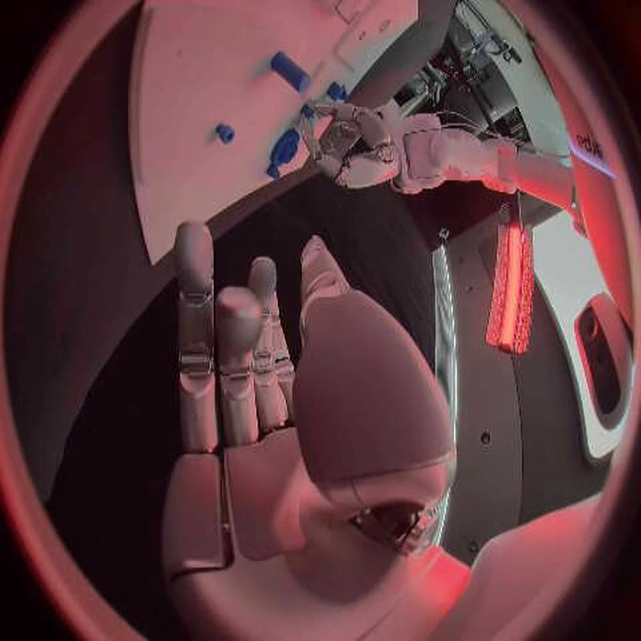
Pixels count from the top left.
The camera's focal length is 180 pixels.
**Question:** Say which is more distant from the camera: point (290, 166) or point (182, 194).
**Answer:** point (290, 166)

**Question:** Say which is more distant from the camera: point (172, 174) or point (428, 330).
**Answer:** point (428, 330)

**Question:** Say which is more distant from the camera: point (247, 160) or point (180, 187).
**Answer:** point (247, 160)

